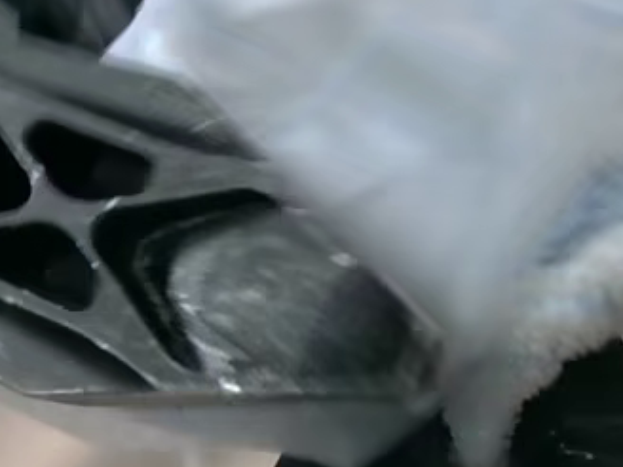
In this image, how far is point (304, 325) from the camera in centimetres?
5.6

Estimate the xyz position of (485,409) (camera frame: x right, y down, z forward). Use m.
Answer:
(0.014, 0.015, 0.061)

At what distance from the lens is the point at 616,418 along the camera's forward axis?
58 mm

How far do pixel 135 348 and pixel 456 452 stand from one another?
1.09 inches

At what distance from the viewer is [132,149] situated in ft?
0.203

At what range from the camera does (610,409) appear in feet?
0.193

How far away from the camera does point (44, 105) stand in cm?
6.4

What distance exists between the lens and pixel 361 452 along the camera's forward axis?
61mm

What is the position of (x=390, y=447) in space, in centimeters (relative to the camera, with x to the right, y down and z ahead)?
(0.6, 1.7, 6.0)

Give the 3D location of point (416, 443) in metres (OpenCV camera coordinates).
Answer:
(0.009, 0.017, 0.060)

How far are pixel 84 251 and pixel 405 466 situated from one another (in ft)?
0.100

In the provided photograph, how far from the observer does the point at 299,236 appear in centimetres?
5.8

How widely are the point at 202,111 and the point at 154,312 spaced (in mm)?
18

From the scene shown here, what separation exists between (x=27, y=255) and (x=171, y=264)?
0.012m

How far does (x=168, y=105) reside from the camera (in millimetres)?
65

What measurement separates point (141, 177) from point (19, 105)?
1.3 cm

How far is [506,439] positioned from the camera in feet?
0.203
